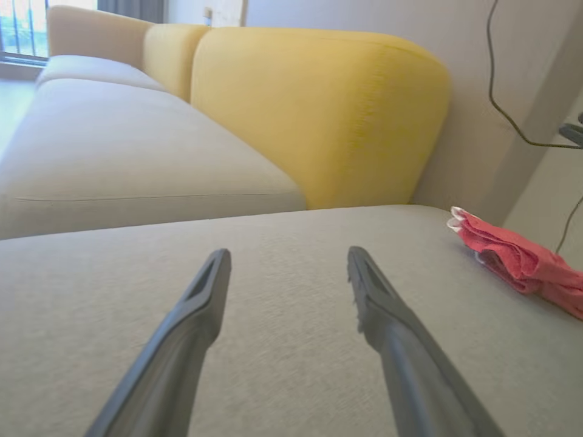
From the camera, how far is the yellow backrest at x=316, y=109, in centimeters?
It's roughly 69.1 centimeters from the lens.
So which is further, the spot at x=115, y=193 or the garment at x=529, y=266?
the spot at x=115, y=193
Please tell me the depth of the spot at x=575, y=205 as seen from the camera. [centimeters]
Somewhere near 68.6 centimeters.
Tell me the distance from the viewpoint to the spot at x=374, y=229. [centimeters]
I'd say 43.6 centimeters.
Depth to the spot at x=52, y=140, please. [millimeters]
The camera is 544 millimeters from the spot at x=52, y=140.
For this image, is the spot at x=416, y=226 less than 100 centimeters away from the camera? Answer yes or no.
Yes
